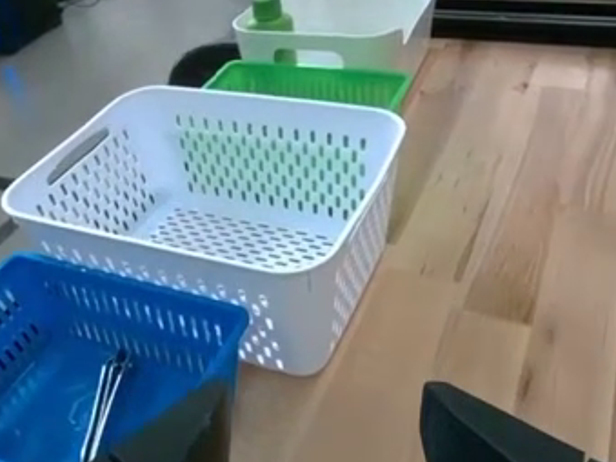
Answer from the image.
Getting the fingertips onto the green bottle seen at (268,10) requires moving 1.9 cm left, 12.3 cm up and 41.9 cm forward.
